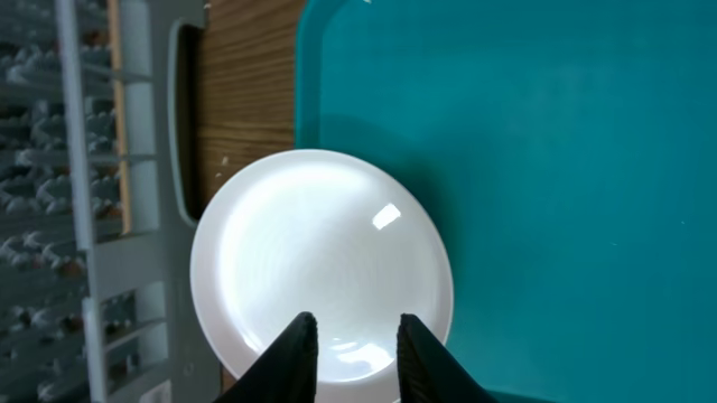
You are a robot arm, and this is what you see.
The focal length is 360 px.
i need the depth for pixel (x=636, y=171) 21.9 centimetres
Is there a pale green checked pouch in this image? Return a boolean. false
